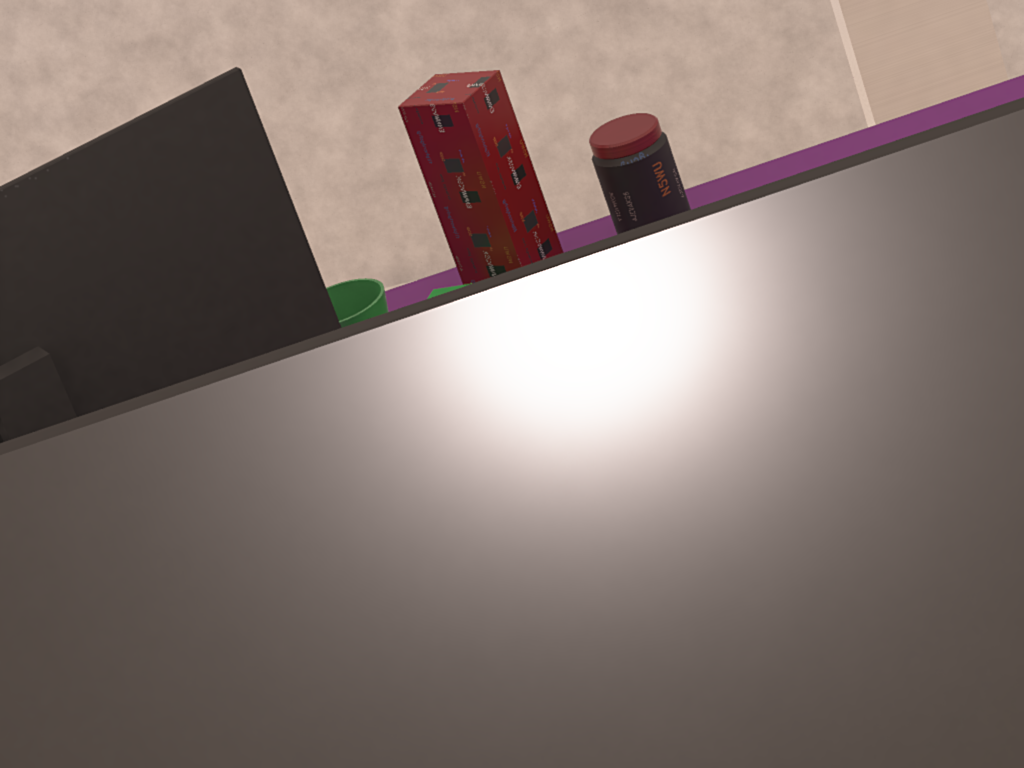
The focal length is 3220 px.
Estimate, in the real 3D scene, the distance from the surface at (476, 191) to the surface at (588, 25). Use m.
2.28 m
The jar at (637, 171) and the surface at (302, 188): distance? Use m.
2.48 m
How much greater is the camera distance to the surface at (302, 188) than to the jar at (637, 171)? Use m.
2.44 m
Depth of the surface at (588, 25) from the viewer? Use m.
5.17 m
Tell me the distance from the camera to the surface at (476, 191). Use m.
2.93 m
